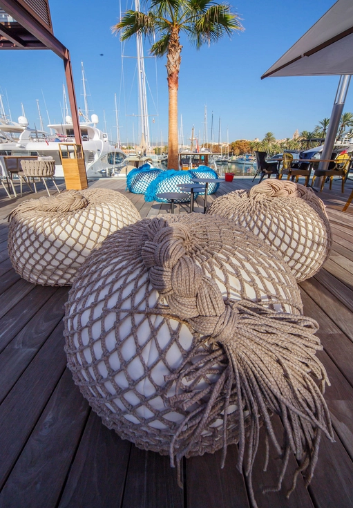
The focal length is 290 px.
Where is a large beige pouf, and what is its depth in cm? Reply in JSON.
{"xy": [195, 340], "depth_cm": 108.8}
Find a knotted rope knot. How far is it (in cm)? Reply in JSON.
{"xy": [186, 281], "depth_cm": 105.5}
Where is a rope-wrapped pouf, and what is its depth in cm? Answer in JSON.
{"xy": [63, 231], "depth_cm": 190.2}
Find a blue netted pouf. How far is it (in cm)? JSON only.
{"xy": [168, 185], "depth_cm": 452.7}
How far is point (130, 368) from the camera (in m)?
1.125
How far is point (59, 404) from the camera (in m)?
1.350
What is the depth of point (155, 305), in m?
1.143
